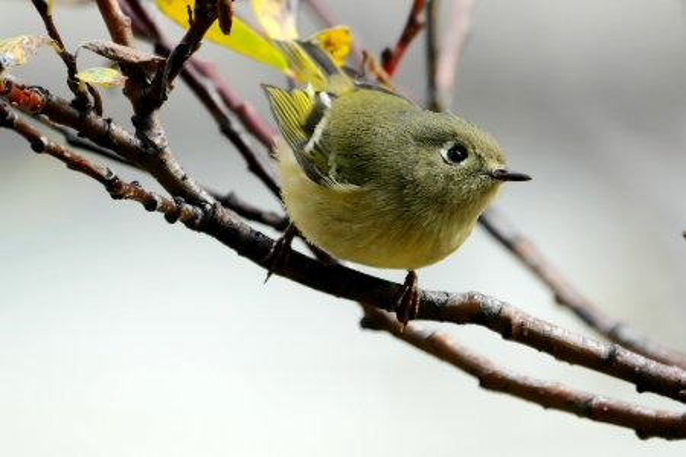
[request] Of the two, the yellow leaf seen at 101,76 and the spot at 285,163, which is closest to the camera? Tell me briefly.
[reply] That's the yellow leaf seen at 101,76.
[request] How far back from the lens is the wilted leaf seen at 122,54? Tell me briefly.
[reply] I'd say 17.4 inches.
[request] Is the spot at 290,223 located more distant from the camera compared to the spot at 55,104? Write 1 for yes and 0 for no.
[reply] 1
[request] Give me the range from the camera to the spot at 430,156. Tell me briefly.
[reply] The depth is 25.2 inches.
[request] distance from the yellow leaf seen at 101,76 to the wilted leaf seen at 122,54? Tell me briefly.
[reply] The distance is about 0.4 inches.
